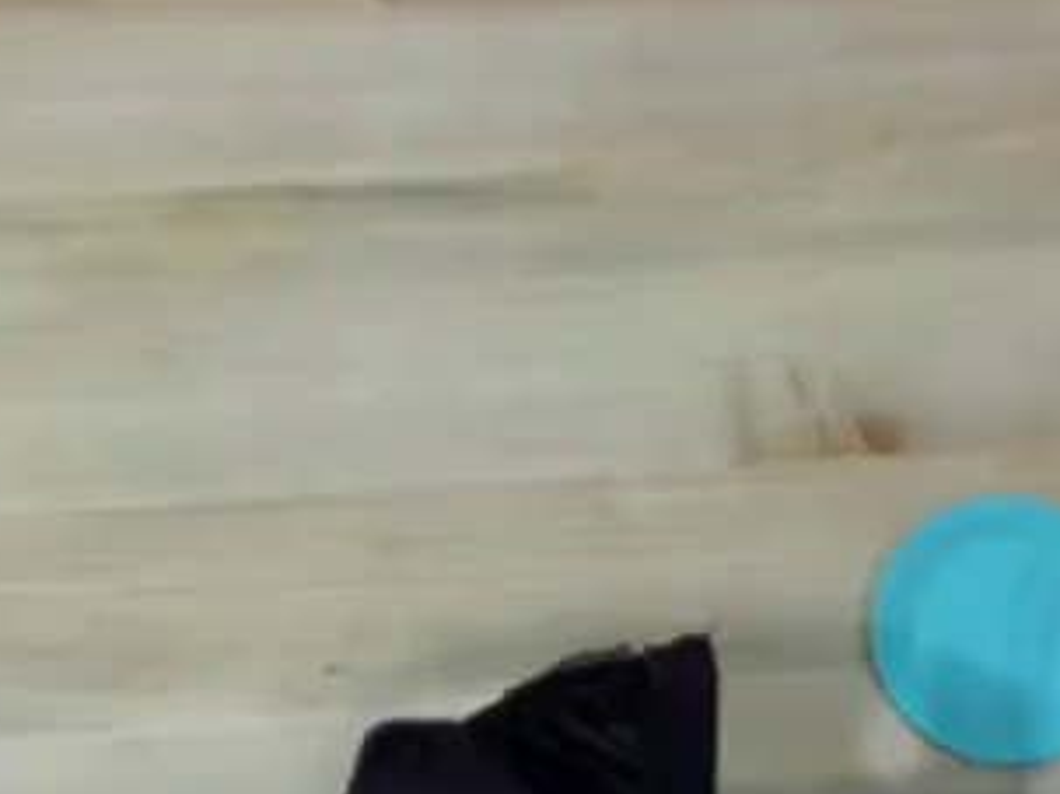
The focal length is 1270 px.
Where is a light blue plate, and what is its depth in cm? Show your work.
Pixel: (1002, 610)
Edge pixels: (1004, 498), (1004, 764)
Size in the image = 764 − 498 = 266 px
Real size ≈ 11.4 cm
Distance = focal length × real size ÷ size in the image = 1270 × 11.4 ÷ 266 = 54.4 cm
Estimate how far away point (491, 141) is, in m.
0.567
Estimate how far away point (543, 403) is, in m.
0.554
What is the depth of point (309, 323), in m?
0.553
